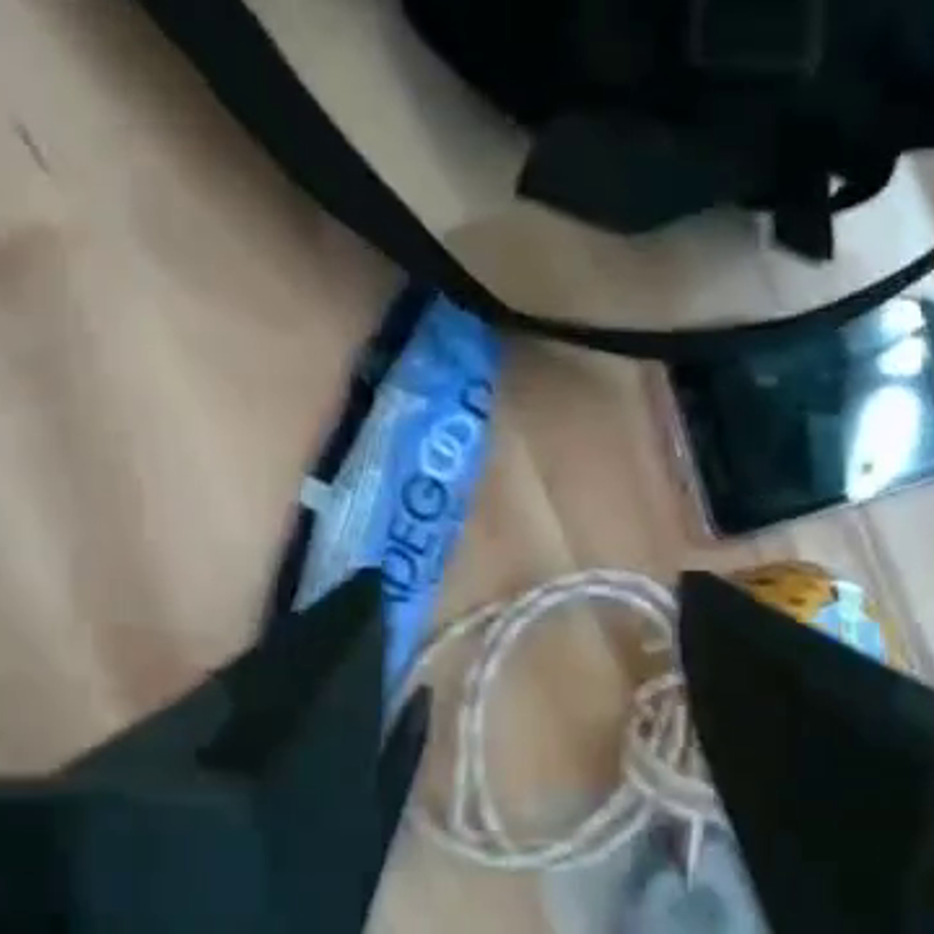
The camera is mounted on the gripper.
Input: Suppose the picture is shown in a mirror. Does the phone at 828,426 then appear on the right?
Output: No.
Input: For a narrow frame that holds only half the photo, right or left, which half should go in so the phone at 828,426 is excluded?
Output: Left.
